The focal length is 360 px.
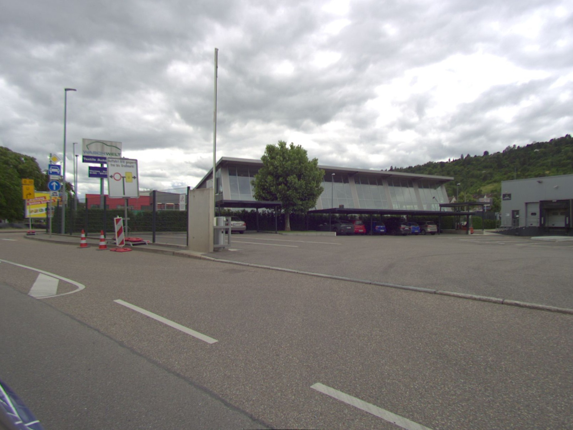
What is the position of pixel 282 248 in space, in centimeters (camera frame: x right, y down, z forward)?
(-18, 132, 1451)

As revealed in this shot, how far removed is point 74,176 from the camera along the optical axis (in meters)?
46.2

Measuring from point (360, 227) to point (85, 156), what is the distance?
31.3 metres

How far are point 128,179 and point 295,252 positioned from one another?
25.6ft

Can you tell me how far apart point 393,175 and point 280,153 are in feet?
114

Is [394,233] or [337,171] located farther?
[337,171]

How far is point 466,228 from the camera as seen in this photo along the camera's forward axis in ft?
147

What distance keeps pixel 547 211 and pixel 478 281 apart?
46.4m

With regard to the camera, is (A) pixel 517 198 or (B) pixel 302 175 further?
(A) pixel 517 198

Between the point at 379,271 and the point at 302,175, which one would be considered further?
the point at 302,175

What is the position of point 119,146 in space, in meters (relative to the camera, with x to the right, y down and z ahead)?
(-19.57, -7.85, 41.96)

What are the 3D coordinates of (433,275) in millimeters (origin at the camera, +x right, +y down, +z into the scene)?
(3210, 1274, 7796)

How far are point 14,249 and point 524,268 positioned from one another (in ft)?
62.3

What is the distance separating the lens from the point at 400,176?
64.7 m

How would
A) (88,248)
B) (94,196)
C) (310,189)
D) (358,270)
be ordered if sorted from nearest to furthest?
1. (358,270)
2. (88,248)
3. (310,189)
4. (94,196)

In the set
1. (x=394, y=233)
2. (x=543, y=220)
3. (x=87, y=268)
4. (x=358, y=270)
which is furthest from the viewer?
(x=543, y=220)

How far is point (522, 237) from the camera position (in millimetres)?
42150

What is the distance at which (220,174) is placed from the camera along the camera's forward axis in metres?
50.4

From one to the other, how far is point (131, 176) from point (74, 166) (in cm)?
3801

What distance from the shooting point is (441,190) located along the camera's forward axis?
2760 inches

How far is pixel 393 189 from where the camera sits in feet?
212

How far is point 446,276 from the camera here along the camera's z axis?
7657mm

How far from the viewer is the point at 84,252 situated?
13.8m
